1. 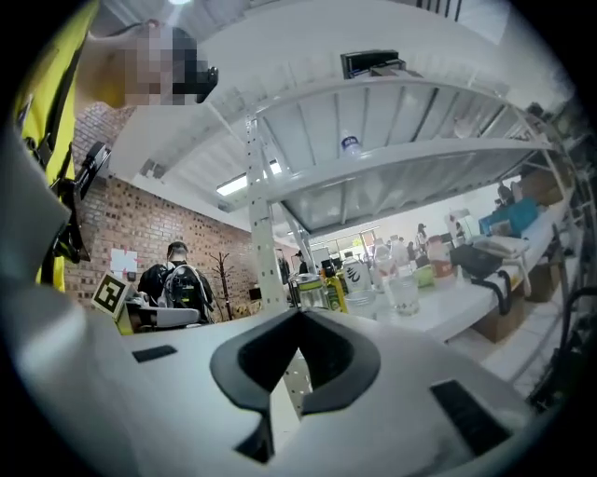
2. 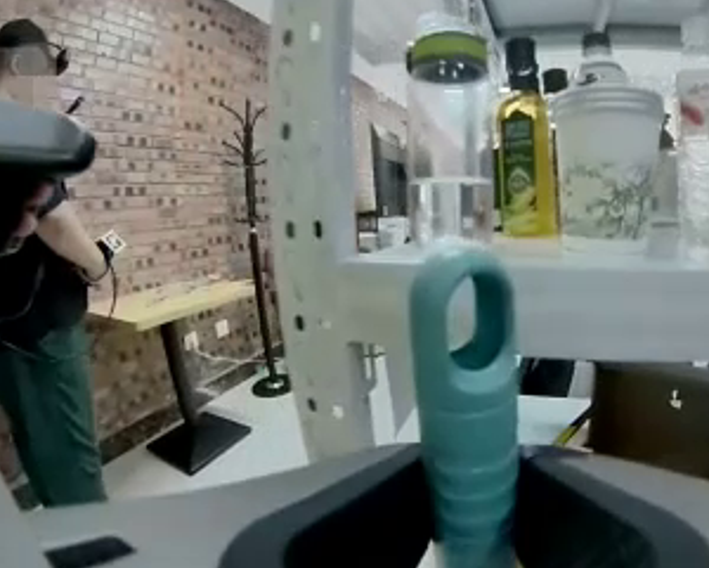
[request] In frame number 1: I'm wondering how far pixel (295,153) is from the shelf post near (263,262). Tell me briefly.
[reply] Just about 70.1 centimetres.
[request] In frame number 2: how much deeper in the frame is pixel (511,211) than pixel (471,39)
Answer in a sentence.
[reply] Pixel (511,211) sits 10.9 centimetres further back.
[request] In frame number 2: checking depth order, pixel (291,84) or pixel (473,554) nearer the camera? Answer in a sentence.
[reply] Pixel (473,554) is closest.
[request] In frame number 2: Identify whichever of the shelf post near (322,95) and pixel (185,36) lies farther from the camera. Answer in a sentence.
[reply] Pixel (185,36) is the farther one.
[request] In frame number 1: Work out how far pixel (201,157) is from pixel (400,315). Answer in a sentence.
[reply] My estimate is 249.9 centimetres.
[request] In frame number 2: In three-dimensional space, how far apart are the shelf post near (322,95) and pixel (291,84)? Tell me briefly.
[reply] Somewhere around 2.6 centimetres.
